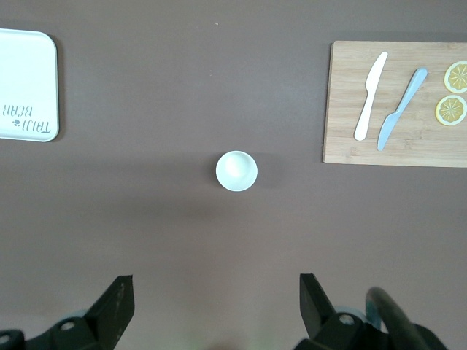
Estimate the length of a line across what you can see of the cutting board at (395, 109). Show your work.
Real span ≈ 24.2 cm
Opposite edges: (394, 165), (397, 42)
Span in pixels = sqrt((397 - 394)^2 + (165 - 42)^2) = 123 px
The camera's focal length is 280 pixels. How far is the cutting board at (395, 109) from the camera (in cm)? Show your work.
Distance from the camera = focal length * real span / span in pixels = 280 * 24.2 / 123 = 55.1 cm
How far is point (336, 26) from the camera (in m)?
0.549
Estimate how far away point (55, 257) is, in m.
0.657
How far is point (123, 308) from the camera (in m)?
0.136
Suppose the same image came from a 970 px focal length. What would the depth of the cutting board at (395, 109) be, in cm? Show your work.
Distance from the camera = focal length * real span / span in pixels = 970 * 24.2 / 123 = 190.8 cm
